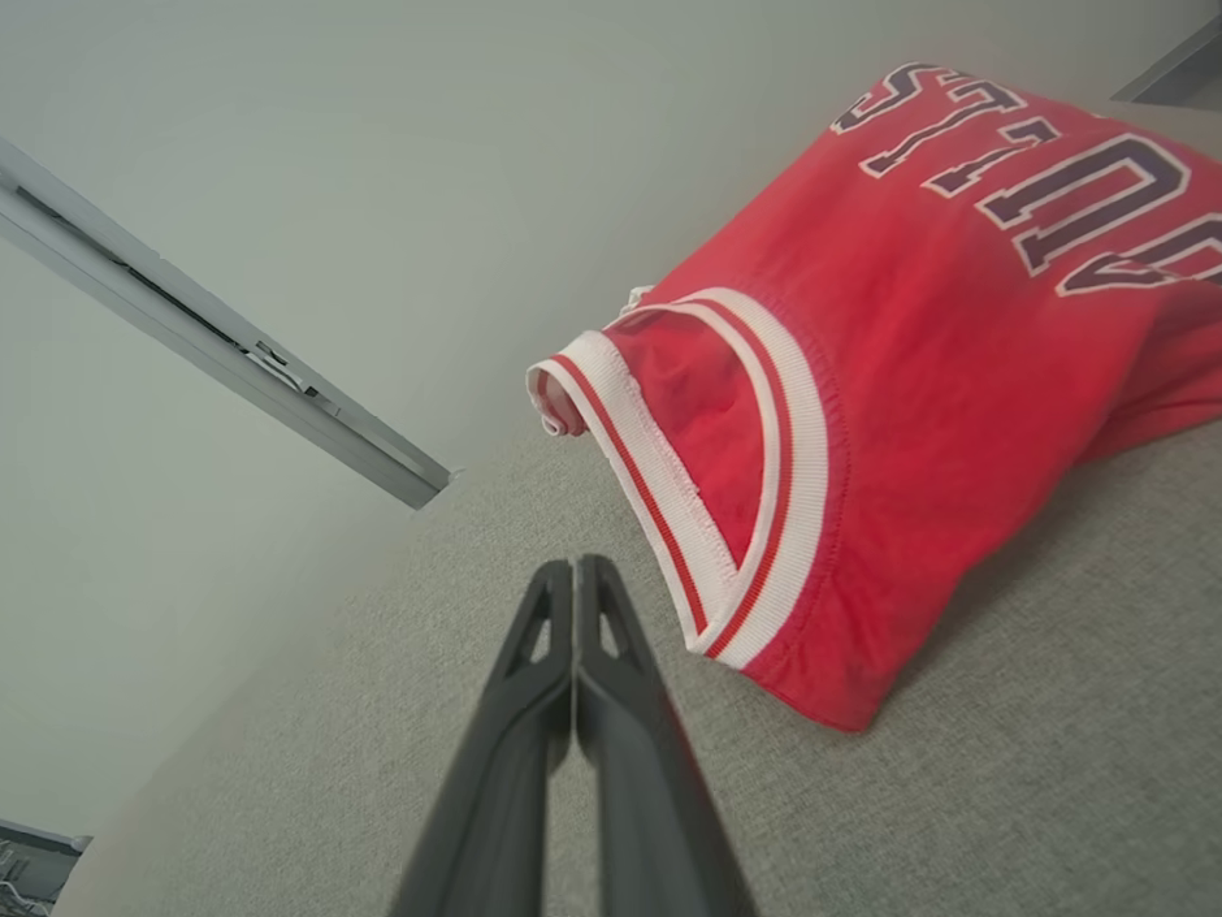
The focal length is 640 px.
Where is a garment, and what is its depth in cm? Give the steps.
Location: (940, 327)
Endpoints: (664, 574), (1185, 148)
Size in the image = sqrt((1185 - 664)^2 + (574 - 148)^2) = 673 px
Actual size ≈ 19.8 cm
Depth = focal length * actual size / size in the image = 640 * 19.8 / 673 = 18.8 cm
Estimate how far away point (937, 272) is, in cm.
17.9
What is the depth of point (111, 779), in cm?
108.2
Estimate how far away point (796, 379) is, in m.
0.188
